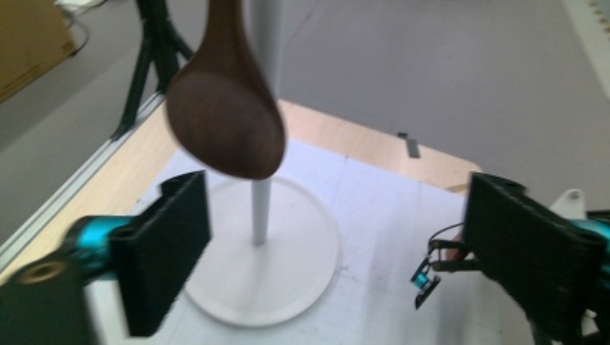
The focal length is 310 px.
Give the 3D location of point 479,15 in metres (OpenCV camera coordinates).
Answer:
(1.285, -1.161, 2.279)

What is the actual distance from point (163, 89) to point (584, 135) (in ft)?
6.854

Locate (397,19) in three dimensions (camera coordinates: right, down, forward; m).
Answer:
(0.609, -1.010, 2.045)

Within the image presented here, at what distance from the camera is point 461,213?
0.482m

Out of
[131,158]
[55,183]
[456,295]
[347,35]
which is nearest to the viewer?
[456,295]

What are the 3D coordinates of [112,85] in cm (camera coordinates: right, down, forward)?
(-83.8, -38.0, 135.2)

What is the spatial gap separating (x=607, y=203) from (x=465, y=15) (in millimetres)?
1564

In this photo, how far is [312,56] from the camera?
166.4 centimetres

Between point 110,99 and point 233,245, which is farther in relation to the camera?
point 110,99

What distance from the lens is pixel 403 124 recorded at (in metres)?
1.461

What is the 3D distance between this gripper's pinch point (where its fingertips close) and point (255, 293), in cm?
28.8

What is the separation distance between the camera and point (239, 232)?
0.400 meters

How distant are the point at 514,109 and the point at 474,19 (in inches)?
37.82

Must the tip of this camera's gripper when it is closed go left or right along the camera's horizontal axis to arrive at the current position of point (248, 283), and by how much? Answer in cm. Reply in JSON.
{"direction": "left", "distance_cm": 7.6}

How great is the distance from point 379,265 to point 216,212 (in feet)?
0.745

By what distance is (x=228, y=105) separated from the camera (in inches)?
5.97

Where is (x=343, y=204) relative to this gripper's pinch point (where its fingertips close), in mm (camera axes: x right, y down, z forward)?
(46, 40, 347)

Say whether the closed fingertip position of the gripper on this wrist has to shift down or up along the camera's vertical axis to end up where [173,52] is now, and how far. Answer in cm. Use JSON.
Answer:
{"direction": "up", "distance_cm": 47.5}

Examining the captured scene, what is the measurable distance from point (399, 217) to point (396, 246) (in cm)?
4.6

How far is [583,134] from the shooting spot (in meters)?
1.623

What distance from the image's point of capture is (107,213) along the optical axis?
1.361ft

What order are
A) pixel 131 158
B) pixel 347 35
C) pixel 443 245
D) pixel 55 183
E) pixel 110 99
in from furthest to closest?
1. pixel 347 35
2. pixel 110 99
3. pixel 55 183
4. pixel 131 158
5. pixel 443 245

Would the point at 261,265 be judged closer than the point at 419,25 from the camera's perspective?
Yes

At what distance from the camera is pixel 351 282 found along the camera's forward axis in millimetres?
397

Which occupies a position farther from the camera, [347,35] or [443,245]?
[347,35]

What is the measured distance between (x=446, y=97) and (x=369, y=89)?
0.427 metres

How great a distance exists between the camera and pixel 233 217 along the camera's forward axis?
0.410 m
